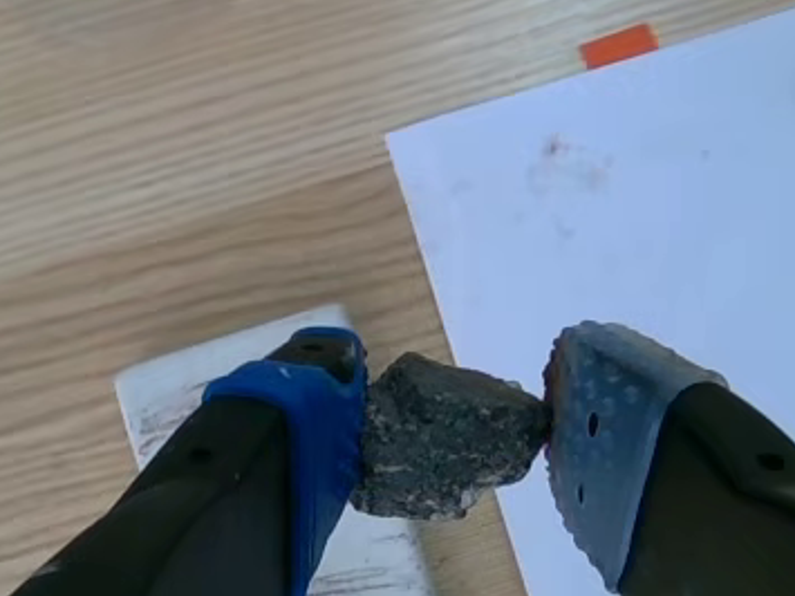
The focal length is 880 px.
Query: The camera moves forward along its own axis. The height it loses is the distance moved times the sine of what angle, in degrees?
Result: 84
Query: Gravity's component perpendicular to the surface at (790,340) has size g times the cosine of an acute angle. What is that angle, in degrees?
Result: 0
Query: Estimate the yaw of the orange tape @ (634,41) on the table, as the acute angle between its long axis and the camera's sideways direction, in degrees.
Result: 19
